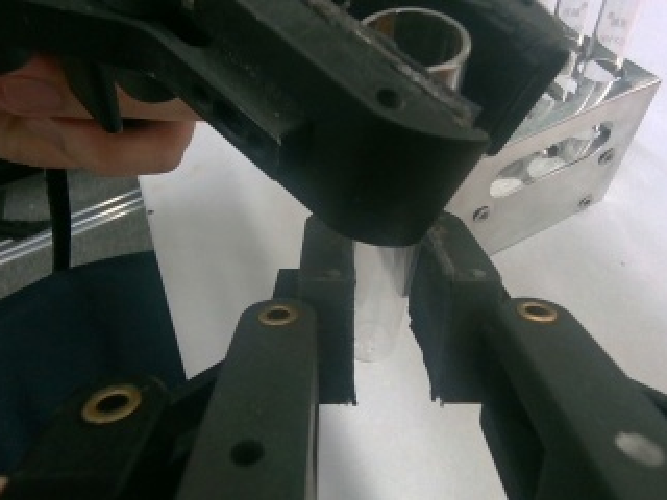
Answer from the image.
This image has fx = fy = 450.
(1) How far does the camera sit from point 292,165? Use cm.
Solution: 6
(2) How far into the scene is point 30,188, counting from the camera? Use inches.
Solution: 53
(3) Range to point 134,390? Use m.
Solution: 0.06
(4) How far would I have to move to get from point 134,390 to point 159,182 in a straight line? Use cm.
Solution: 26
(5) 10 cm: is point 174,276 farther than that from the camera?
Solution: Yes.
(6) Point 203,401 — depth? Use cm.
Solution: 7
